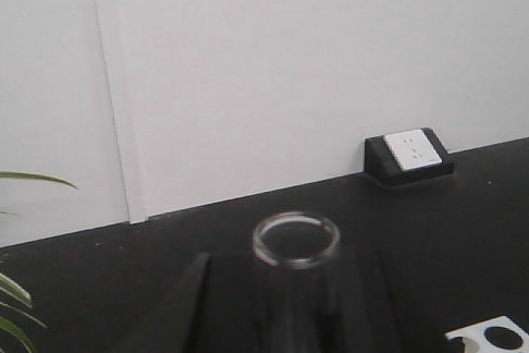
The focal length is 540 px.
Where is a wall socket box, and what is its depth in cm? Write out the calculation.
Location: (410, 156)
Opposite edges: (364, 165), (444, 149)
Size in the image = √((444 - 364)² + (165 - 149)²) = 82 px
Actual size ≈ 15.7 cm
Depth = focal length · actual size / size in the image = 540 · 15.7 / 82 = 103.4 cm
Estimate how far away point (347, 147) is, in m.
1.027
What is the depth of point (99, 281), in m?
0.731
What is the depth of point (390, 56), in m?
1.000
